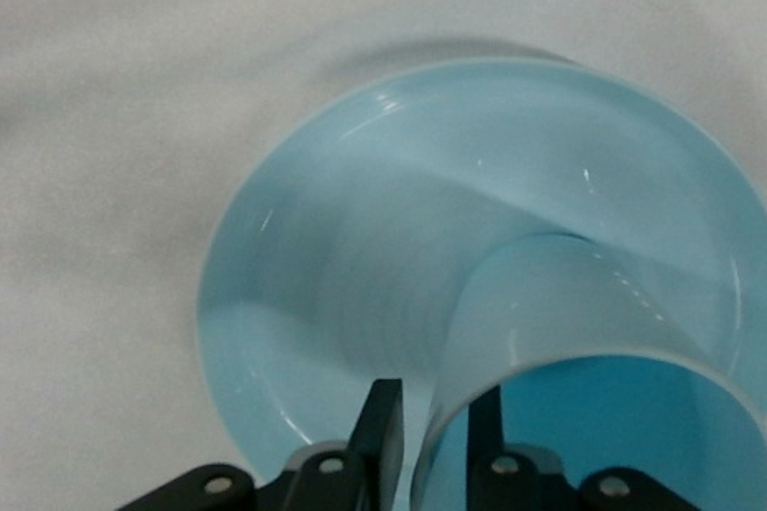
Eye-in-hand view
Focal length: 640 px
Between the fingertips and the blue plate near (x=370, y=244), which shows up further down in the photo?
The fingertips.
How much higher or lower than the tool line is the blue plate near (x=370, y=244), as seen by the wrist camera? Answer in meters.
0.046 m up.
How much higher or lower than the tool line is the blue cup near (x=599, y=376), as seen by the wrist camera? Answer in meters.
0.003 m up.
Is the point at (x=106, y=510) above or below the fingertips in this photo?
Below.
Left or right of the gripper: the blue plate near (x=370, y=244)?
Left.
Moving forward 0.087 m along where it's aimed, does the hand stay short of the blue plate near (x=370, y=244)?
Nope.
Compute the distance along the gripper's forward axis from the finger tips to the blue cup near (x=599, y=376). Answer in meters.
0.039 m.
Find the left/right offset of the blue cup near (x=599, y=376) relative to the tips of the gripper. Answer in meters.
0.050 m to the right.
